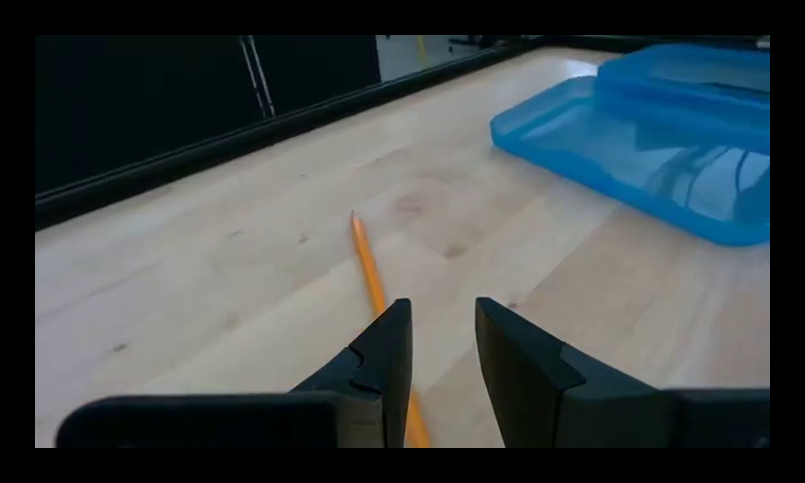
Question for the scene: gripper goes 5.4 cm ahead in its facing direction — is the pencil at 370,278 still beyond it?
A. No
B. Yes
B. Yes
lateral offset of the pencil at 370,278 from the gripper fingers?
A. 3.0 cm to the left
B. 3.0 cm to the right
A. 3.0 cm to the left
